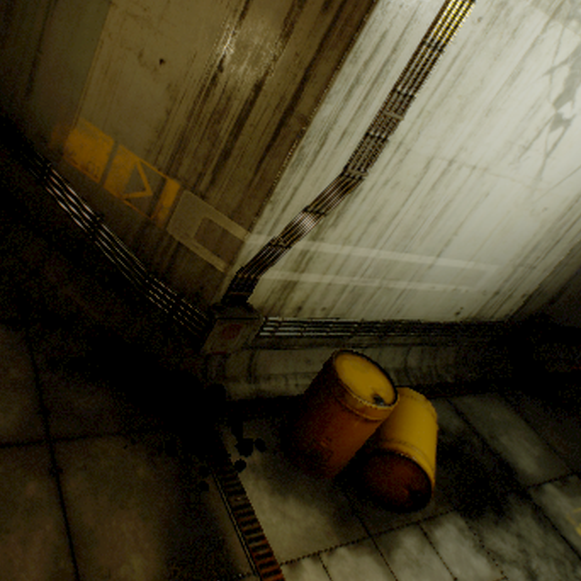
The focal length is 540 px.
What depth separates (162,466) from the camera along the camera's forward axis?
529cm

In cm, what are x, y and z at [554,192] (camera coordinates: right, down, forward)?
(342, -134, 756)

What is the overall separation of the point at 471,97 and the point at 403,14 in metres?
1.44

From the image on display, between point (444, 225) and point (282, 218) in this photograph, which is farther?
point (444, 225)

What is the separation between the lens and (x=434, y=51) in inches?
187

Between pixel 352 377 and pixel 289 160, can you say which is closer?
pixel 289 160

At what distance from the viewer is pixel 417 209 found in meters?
6.31

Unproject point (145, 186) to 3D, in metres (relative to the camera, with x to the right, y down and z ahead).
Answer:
(-1.52, -1.11, 5.44)

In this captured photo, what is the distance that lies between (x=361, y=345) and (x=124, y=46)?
501 cm

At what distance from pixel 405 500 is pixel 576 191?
4.71 metres

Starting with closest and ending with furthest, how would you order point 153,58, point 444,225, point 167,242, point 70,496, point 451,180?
point 70,496 → point 153,58 → point 167,242 → point 451,180 → point 444,225

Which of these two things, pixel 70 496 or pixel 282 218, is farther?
pixel 282 218

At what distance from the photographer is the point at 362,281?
6789mm

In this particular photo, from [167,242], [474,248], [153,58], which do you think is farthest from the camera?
[474,248]

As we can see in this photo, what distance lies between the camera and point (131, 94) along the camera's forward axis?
201 inches

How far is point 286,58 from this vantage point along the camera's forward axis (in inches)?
177

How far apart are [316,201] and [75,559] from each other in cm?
367

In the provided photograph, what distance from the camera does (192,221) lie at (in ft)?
17.7

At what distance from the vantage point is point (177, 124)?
5.07 meters

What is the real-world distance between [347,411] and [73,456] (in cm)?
263

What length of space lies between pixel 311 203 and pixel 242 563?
130 inches

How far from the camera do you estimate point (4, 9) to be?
5240 millimetres

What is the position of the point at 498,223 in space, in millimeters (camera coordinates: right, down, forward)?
(2646, -923, 7407)
